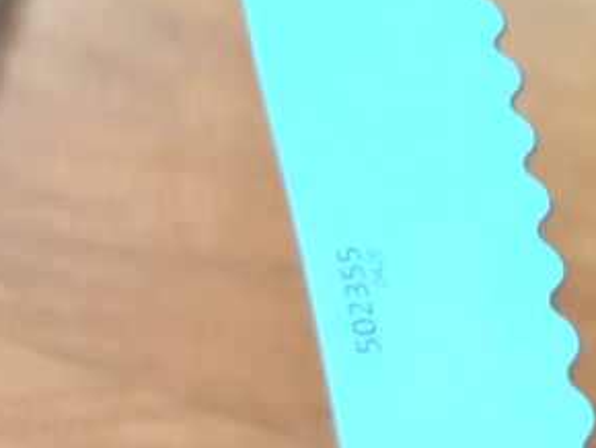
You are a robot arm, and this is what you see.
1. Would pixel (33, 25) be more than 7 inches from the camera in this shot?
yep
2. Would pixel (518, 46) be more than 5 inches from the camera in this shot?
yep
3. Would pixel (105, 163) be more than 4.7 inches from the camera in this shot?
yep
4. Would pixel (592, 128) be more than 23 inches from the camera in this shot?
nope
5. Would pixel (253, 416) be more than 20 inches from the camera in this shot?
nope
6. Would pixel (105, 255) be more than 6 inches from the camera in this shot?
yep
